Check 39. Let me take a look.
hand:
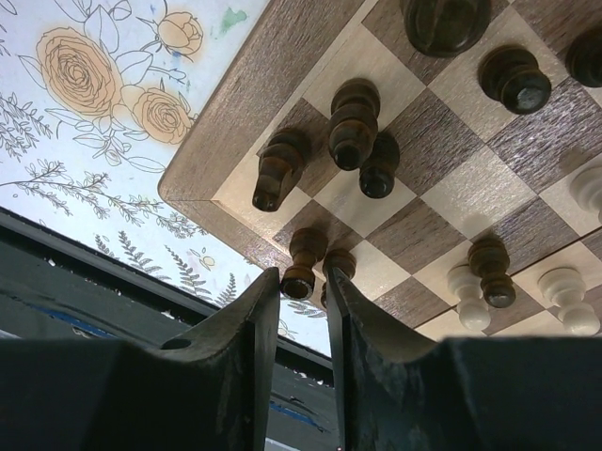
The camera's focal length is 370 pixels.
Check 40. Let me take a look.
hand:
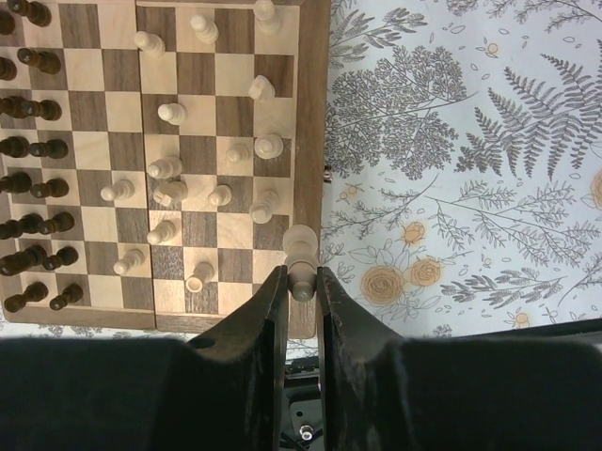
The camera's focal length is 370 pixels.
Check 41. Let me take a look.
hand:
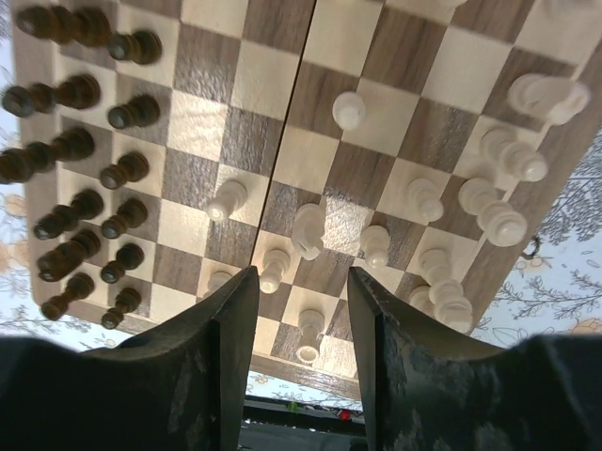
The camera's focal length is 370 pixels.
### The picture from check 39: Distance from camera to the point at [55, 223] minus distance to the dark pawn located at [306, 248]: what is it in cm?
Approx. 6.9 centimetres.

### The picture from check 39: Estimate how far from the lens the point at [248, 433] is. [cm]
Approx. 8.2 centimetres.

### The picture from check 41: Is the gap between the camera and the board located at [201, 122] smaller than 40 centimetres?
Yep.

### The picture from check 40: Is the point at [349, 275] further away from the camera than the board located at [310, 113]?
Yep.

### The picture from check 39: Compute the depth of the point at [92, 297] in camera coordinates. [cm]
Approx. 27.0 centimetres.

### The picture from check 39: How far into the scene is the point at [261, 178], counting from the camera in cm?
Approx. 11.3 centimetres.

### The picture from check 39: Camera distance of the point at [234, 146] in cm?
Approx. 14.8 centimetres.

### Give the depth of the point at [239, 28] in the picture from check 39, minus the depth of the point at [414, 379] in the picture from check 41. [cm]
8.4 centimetres.

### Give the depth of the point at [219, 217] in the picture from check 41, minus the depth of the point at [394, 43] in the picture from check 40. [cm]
-11.3 centimetres.

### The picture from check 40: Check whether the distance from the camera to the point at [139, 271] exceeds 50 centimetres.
Nope.

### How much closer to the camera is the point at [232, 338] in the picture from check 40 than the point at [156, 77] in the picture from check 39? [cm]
8.4 centimetres.

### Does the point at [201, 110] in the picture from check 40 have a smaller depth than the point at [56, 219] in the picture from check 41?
Nope.

